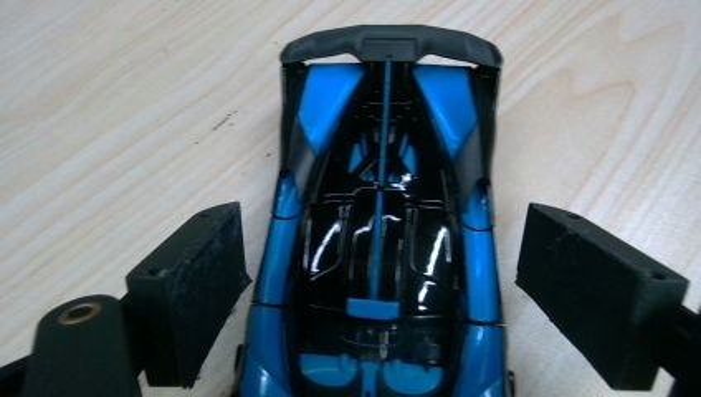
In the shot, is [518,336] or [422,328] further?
[518,336]

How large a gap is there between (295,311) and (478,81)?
8.0 centimetres

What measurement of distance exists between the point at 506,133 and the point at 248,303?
0.360ft

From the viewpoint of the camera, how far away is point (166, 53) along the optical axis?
0.168 m

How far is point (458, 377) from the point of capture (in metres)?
0.086

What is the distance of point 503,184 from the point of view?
12.8cm

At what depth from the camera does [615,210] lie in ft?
0.397

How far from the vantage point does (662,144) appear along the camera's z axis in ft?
0.424

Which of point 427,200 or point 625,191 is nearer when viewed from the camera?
point 427,200

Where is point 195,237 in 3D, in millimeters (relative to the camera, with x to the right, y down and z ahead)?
(-32, 8, 74)

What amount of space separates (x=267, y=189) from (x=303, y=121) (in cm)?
5.0

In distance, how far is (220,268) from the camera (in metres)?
0.081

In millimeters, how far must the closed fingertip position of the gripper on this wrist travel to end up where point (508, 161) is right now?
56

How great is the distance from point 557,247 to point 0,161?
0.682 feet

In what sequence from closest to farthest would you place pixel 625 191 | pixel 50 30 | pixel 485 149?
pixel 485 149, pixel 625 191, pixel 50 30

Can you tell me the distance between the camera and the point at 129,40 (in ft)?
0.569

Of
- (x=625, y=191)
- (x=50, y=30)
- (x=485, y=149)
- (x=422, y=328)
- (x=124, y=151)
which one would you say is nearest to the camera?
(x=422, y=328)

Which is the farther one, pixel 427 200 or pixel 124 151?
pixel 124 151

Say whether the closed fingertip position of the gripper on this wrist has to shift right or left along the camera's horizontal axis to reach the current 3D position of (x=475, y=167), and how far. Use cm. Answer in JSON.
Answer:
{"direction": "right", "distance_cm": 2.3}

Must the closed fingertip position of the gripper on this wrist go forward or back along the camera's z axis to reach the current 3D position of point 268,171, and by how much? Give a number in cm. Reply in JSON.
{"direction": "forward", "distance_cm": 2.4}

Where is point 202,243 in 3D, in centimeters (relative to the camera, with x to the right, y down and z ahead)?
(-3.0, 0.9, 7.3)

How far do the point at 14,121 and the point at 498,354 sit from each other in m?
0.211

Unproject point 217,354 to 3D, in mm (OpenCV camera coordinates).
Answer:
(-42, 49, 113)

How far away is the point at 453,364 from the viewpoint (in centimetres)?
8.3

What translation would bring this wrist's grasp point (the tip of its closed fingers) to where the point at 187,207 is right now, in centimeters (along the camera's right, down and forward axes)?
(-7.1, -0.4, 2.1)

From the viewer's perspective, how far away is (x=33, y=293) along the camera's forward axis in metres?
0.126

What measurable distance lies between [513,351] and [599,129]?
0.089m
